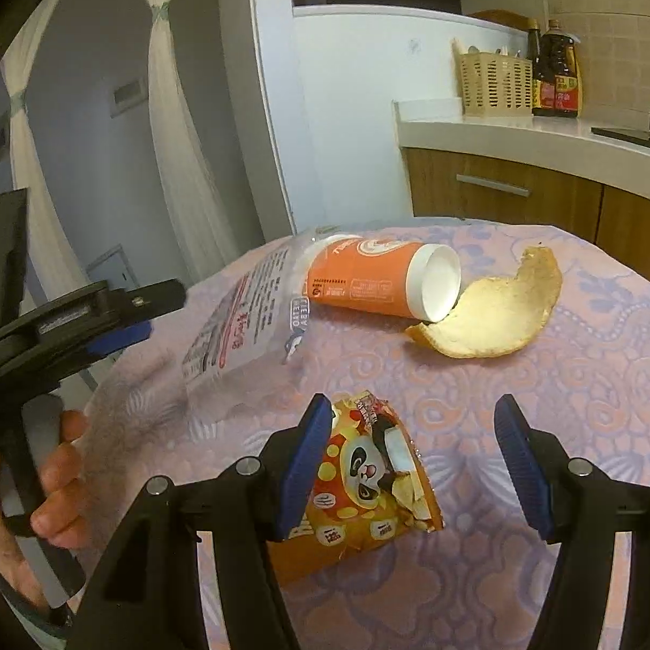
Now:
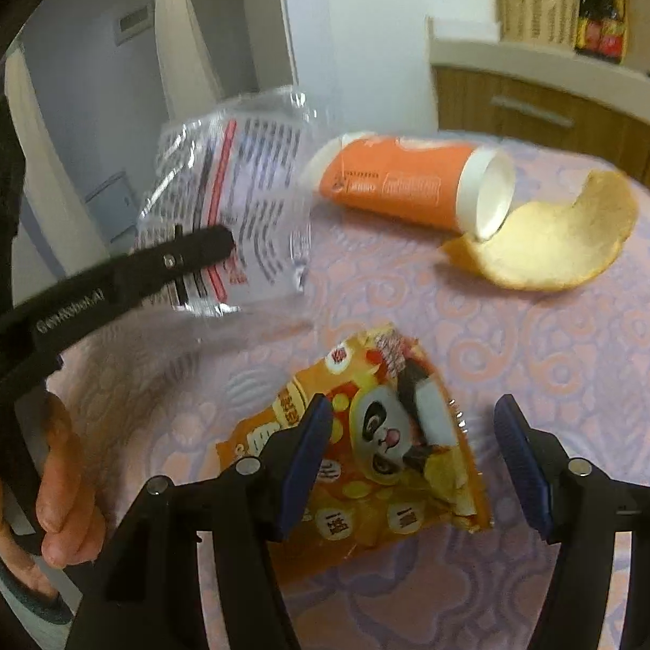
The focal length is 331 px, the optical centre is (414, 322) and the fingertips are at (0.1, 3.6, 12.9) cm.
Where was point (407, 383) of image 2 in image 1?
[379, 431]
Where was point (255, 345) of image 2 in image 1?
[264, 411]
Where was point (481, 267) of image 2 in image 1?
[435, 345]
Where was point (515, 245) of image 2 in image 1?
[467, 320]
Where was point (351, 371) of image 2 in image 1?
[339, 427]
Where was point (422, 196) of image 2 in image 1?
[380, 296]
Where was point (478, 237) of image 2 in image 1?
[430, 322]
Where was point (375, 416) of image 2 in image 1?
[358, 458]
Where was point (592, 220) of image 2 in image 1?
[531, 289]
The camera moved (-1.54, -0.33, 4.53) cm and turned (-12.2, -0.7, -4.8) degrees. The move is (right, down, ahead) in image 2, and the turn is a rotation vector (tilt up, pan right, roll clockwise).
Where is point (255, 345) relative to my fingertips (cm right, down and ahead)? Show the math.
Match in image 1: (264, 411)
Lens distortion: too large to triangulate
Estimated depth ≈ 15.9 cm
Right of the camera ≈ -8.3 cm
Down from the camera ≈ 1.2 cm
Offset = (right, down, depth) − fingertips = (-8.3, 1.2, 15.9) − (0.1, 3.6, 12.9) = (-8.4, -2.4, 3.0) cm
Is that point where the fingertips would close? no
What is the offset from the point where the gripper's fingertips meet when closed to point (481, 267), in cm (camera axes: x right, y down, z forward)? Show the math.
Match in image 1: (435, 345)
Lens distortion: small
Without the rotation = (435, 345) rotated by (12.2, 0.7, 4.8) degrees = (440, 276)
Shift in x = 440 − 481 = -41 px
Pixels from centre = 440 − 414 = 26 px
Depth = (focal length × move right − pixels from centre × move ahead) ÷ shift = (331 × (-1.54) − 26 × 4.53) ÷ (-41) = (-509.74 − 117.78) ÷ (-41) = -627.52 ÷ (-41) = 15.3 cm
Right of the camera = (x − centre x) × depth ÷ focal length = (481 − 414) × 15.3 ÷ 331 = 3.1 cm
Down from the camera = (y − centre y) × depth ÷ focal length = (267 − 322) × 15.3 ÷ 331 = -2.5 cm
Offset = (right, down, depth) − fingertips = (3.1, -2.5, 15.3) − (0.1, 3.6, 12.9) = (3.0, -6.1, 2.4) cm
Is that point where the fingertips would close? no
